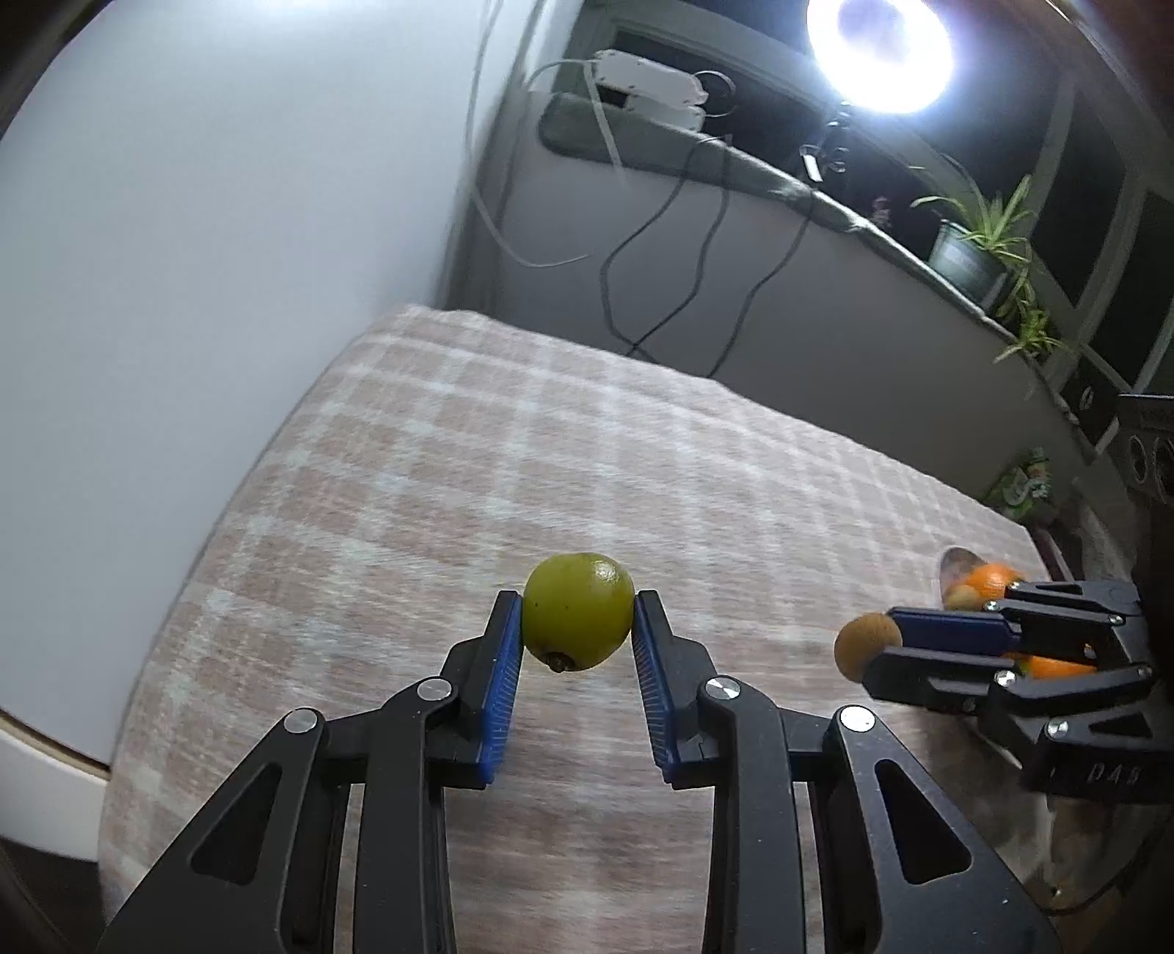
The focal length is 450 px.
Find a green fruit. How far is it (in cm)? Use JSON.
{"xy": [577, 601], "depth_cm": 11.2}
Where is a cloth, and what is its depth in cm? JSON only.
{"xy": [454, 452], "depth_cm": 21.4}
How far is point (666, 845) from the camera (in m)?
0.114
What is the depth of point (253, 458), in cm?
18.6
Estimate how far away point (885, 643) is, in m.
0.118
